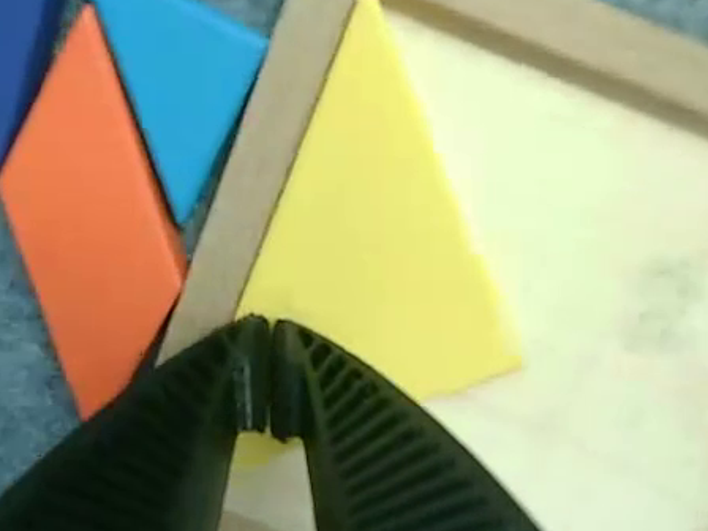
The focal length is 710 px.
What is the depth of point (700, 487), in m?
0.126
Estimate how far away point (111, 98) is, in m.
0.106
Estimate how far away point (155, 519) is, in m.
0.081
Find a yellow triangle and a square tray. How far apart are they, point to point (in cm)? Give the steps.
Yellow triangle: at (373, 222), depth ~ 10.9 cm
Square tray: at (271, 141), depth ~ 10.6 cm
Difference in the image plane ~ 2.0 cm
Depth difference = 10.9 - 10.6 = 0.3 cm
Straight-line distance = sqrt(difference in the image plane**2 + depth difference**2) = sqrt(2.0**2 + 0.3**2) = 2.0 cm
